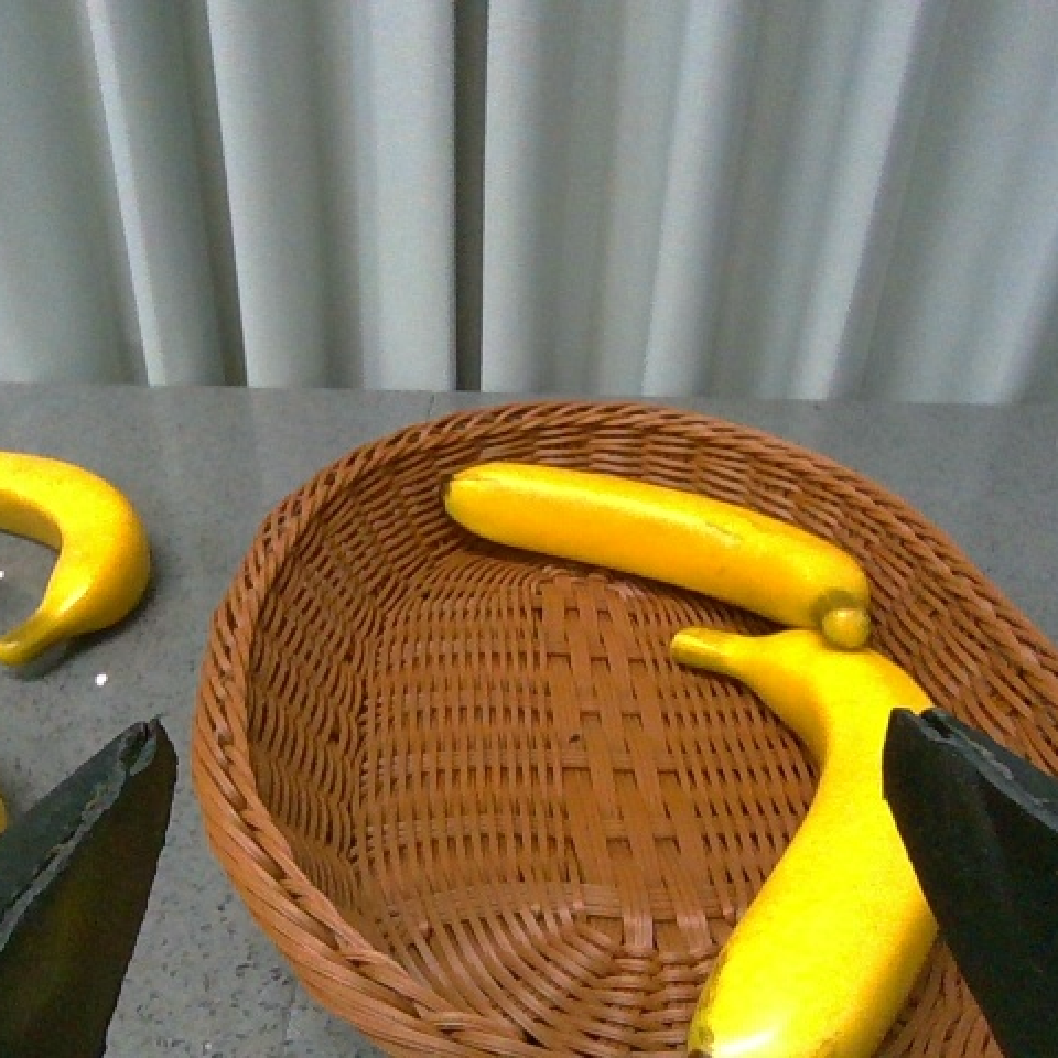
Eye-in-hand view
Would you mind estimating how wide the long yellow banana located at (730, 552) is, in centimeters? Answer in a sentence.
In reality, the long yellow banana located at (730, 552) is 3.7 centimeters wide.
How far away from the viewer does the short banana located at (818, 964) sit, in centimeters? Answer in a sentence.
The short banana located at (818, 964) is at a depth of 18.8 centimeters.
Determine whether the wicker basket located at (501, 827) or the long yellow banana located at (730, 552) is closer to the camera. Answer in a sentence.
For the wicker basket located at (501, 827) versus the long yellow banana located at (730, 552), closer to the camera is the wicker basket.
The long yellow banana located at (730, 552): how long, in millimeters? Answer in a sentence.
The longest visible dimension of the long yellow banana located at (730, 552) is 178 millimeters.
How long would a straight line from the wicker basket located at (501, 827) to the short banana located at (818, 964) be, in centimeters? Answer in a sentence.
The vector from the wicker basket located at (501, 827) to the short banana located at (818, 964) has a length of 10.5 centimeters.
